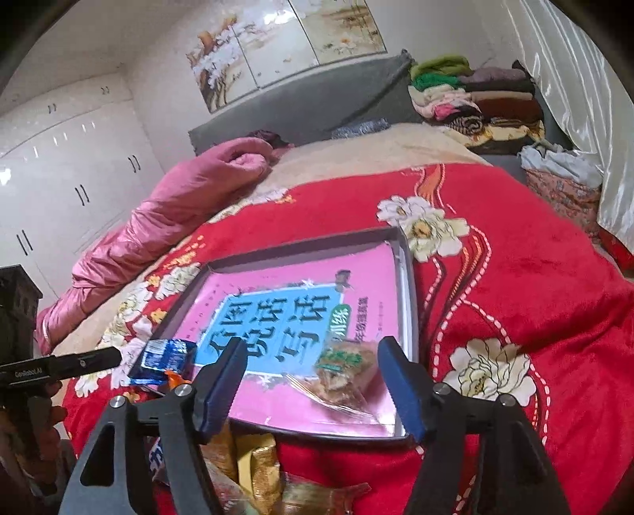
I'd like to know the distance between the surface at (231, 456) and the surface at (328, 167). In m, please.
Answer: 0.834 m.
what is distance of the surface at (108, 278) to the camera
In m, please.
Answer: 0.587 m.
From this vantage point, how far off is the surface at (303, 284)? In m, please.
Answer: 0.285 m.
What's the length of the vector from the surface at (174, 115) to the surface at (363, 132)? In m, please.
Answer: 2.116 m.
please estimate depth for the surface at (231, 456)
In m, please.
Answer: 0.125 m.
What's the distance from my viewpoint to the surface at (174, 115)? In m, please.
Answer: 1.928 m.
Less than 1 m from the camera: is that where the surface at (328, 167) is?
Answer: Yes.
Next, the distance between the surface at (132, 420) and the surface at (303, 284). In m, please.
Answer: 0.240 m.
